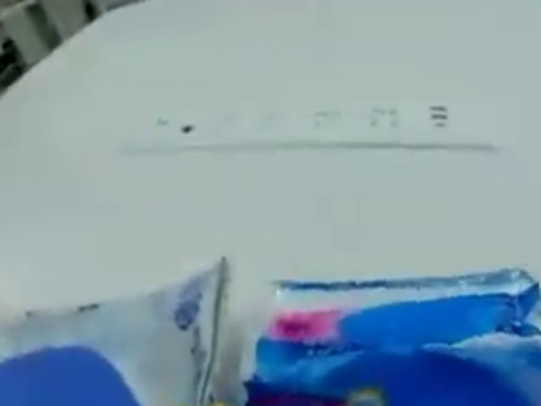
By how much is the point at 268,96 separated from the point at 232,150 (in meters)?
0.08

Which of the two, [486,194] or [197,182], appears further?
[197,182]

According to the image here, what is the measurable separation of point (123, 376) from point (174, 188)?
164 mm

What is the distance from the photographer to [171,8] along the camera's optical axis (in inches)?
27.90

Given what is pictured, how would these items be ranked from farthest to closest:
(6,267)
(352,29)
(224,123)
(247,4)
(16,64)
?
1. (16,64)
2. (247,4)
3. (352,29)
4. (224,123)
5. (6,267)

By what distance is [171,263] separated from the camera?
22.9 cm

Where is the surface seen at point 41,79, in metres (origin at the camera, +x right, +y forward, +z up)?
(-0.400, 0.620, 0.228)

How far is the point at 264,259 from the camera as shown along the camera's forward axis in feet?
0.71

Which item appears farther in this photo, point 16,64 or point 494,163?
point 16,64

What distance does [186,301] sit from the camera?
152mm

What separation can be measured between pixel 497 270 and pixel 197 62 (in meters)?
0.38

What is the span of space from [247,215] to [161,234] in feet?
0.18

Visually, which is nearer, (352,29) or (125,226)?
(125,226)

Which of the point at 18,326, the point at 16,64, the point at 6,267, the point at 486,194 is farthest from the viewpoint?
the point at 16,64

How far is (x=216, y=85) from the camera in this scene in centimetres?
38.6

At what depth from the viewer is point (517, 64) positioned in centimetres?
30.4

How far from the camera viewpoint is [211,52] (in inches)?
18.10

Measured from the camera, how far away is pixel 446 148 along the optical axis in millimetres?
248

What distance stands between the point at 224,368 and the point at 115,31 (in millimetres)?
723

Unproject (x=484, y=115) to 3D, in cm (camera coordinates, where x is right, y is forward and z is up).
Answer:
(15.8, 26.3, 6.2)

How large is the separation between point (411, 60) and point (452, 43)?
0.06 metres

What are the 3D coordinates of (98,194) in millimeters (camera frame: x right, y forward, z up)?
(-135, 300, 7)

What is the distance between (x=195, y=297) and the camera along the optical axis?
0.15 m
